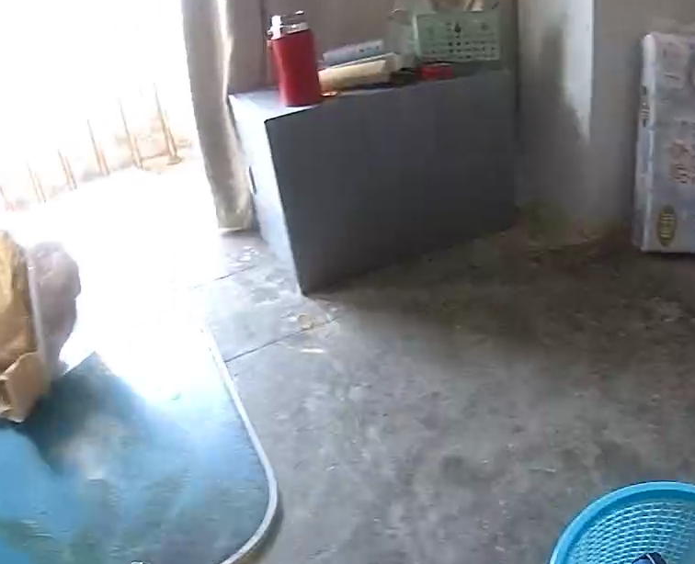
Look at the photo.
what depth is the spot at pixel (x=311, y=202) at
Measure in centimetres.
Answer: about 116.2 centimetres
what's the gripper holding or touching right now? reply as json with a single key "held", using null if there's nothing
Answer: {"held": null}
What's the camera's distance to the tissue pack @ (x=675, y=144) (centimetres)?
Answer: about 110.3 centimetres
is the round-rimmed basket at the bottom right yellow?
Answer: no, it's blue
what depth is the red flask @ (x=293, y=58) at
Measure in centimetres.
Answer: about 104.9 centimetres
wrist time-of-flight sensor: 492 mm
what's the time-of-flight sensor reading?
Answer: 492 mm
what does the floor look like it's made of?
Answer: concrete
